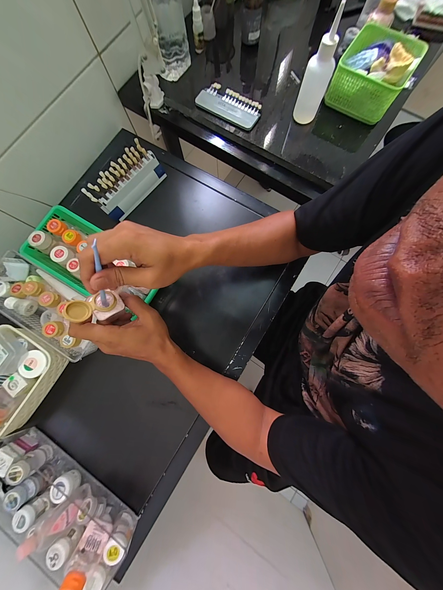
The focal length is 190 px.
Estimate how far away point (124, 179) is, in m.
0.428
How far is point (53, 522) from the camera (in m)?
0.296
